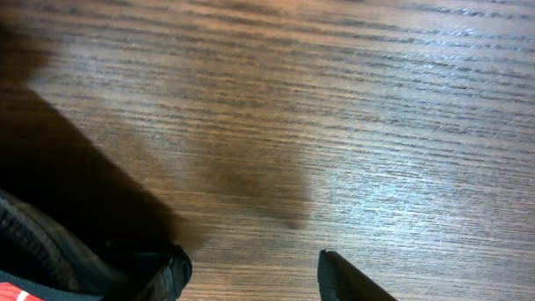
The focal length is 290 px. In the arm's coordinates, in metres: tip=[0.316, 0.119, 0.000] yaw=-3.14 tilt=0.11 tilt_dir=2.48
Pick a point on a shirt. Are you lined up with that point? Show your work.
Shirt: at (11, 299)
Going straight down, the gripper lands at: (247, 236)
Error right in the image ≈ -0.086 m
Error up in the image ≈ -0.018 m
Image right, in the arm's axes = (cos(yaw), sin(yaw)) = (cos(-3.14), sin(-3.14)) = (-1.000, -0.002)
Image up, in the arm's axes = (-sin(yaw), cos(yaw)) = (0.002, -1.000)
Move = error right × image right + error up × image up = -0.086 × (-1.000, -0.002) + (-0.018) × (0.002, -1.000) = (0.086, 0.018) m
Goal = tip + move = (0.316, 0.119) + (0.086, 0.018) = (0.402, 0.137) m
Distance to move = √(0.086² + 0.018²) = 0.088 m
Lined up (within 0.02 m)? 0.088 ≥ 0.02, so no
